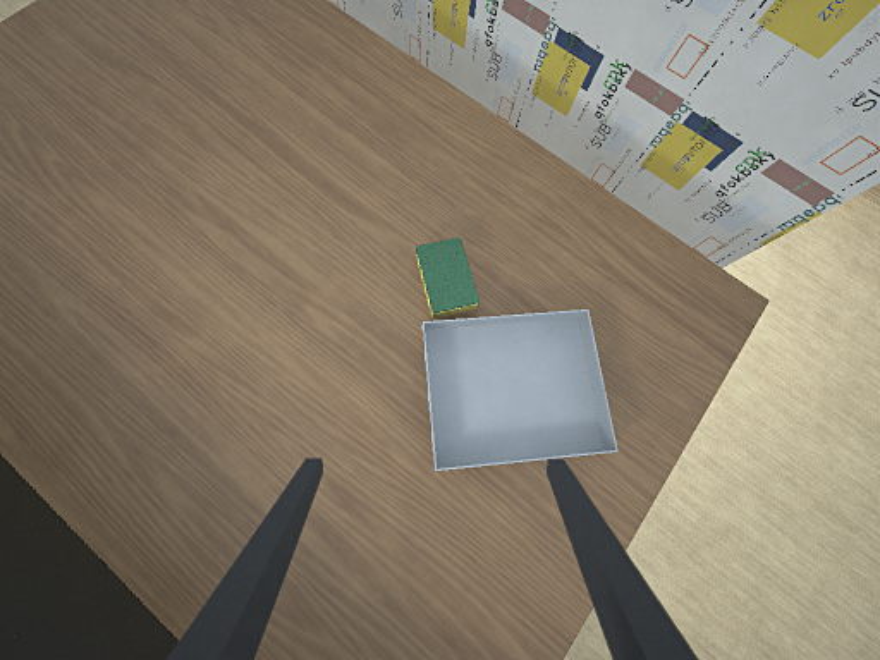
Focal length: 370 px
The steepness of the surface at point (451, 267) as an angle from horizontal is 0°.
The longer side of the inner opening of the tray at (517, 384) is 197 mm.
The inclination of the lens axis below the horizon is 74°.
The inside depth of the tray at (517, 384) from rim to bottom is 28 mm.
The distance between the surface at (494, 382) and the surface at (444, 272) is 147 mm.
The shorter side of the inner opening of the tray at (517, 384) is 161 mm.
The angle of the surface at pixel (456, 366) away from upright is 90°.
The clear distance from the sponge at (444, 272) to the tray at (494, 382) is 11 mm.
